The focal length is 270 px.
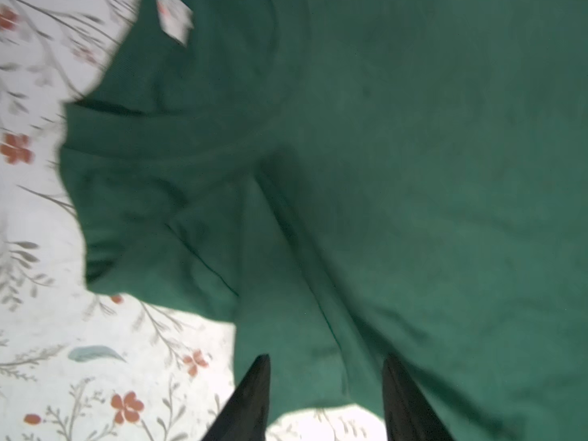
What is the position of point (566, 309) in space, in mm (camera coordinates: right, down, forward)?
(216, 66, 190)

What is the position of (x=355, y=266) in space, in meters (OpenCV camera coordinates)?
(0.044, 0.030, 0.188)

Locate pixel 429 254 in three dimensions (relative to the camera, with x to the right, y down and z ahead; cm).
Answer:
(10.0, 2.3, 18.8)

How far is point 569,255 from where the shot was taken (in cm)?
19.0

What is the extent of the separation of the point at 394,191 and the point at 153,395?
20.3 centimetres

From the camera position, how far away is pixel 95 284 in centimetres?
17.8

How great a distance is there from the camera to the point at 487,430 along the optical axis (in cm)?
18.6

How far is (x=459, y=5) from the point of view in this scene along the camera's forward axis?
0.197 metres

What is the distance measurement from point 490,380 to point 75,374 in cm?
28.0

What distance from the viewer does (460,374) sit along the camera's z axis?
18.7cm

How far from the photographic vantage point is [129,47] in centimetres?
18.3

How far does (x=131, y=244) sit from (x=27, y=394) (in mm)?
102

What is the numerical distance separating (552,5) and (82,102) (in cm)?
36.0

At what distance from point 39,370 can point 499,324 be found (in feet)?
1.009

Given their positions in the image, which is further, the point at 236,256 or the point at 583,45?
the point at 583,45

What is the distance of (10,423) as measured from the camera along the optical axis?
0.181m

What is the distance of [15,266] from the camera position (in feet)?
0.603

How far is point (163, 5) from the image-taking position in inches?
7.46

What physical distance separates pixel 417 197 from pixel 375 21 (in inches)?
4.99
